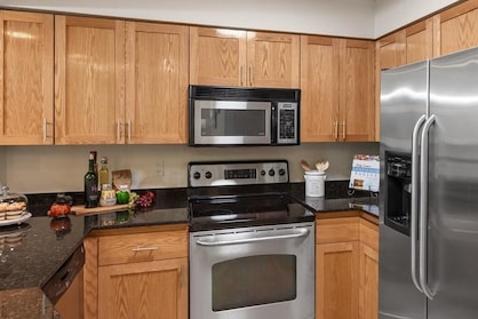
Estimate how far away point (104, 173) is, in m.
2.363
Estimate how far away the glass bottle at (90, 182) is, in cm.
221.1
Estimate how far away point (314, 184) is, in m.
2.604
